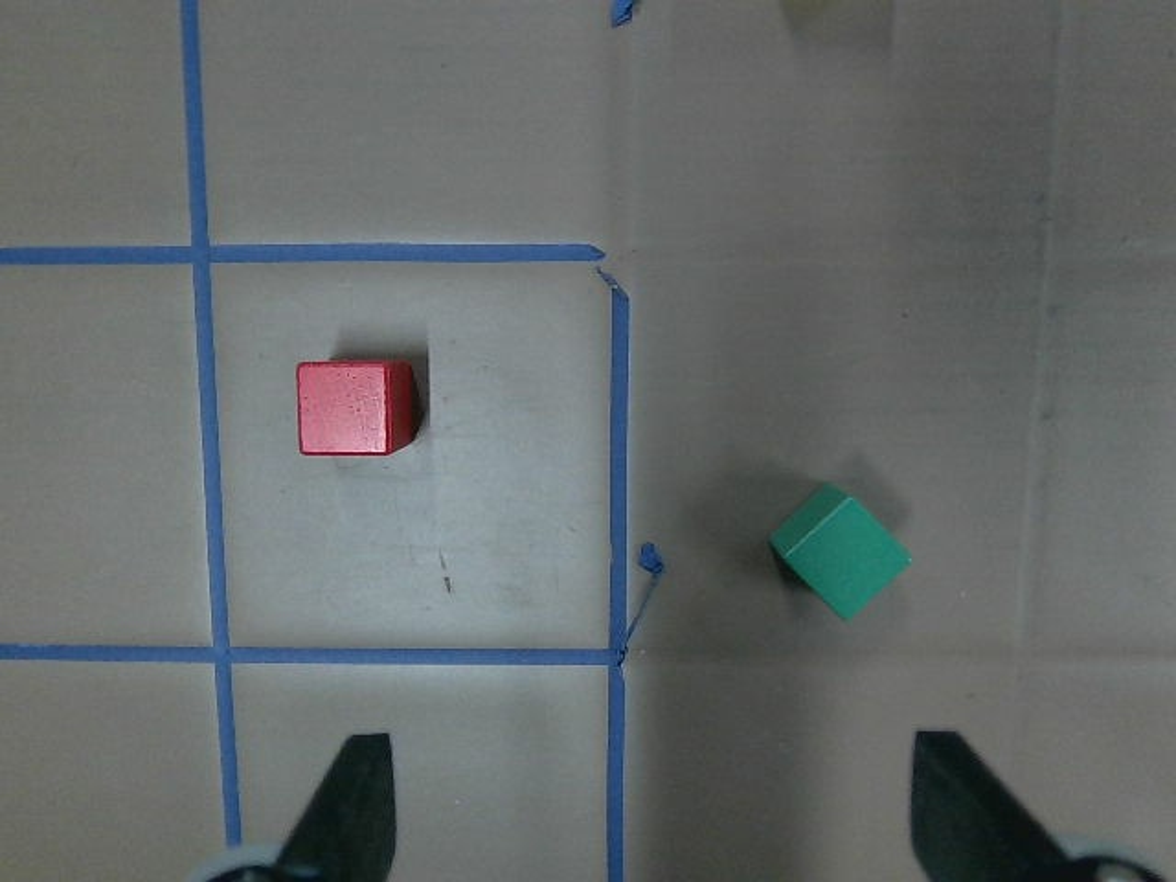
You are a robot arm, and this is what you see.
The true length of the red block @ (357, 405), not its pixel size, is 6.7 cm.
The estimated width of the red block @ (357, 405) is 4.8 cm.
The estimated depth of the red block @ (357, 405) from the camera is 44.4 cm.
